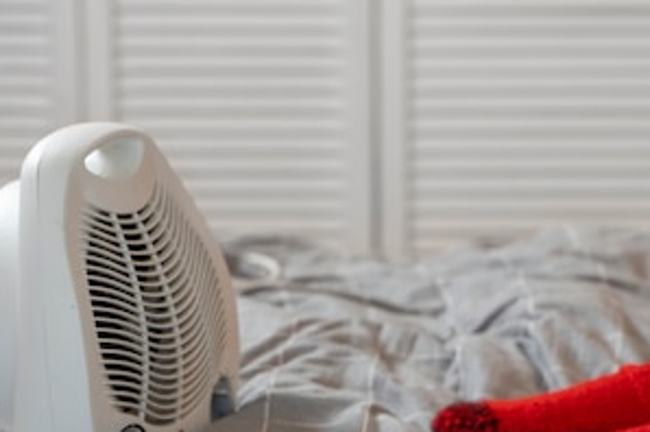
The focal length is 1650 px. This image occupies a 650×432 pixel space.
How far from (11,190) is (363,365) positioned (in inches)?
15.9

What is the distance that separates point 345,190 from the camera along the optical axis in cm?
266

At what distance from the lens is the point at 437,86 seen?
262 centimetres

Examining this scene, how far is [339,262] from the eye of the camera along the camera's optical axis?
203 cm

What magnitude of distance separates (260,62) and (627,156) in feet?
1.98

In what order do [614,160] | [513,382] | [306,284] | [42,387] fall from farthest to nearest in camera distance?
1. [614,160]
2. [306,284]
3. [513,382]
4. [42,387]

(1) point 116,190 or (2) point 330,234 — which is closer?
(1) point 116,190

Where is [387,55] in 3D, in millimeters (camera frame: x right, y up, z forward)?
(98, 253, 2607)

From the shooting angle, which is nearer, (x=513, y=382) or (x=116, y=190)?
(x=116, y=190)

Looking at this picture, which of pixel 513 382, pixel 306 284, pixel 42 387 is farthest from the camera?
pixel 306 284

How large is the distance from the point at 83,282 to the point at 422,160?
1498mm

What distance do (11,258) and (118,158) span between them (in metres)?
0.11

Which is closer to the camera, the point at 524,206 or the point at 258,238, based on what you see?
the point at 258,238

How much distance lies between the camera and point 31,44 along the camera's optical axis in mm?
2643

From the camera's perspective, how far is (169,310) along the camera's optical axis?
126cm

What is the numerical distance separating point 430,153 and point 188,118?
0.39 m

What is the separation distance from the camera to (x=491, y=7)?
260cm

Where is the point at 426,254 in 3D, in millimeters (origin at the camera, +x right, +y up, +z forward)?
(164, -62, 2673)

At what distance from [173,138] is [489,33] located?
528 mm

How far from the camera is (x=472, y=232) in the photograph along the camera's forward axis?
2.66 m

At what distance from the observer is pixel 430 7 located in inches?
102

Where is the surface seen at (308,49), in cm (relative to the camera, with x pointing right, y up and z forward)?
(-3, 26, 263)

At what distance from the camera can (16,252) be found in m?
1.23
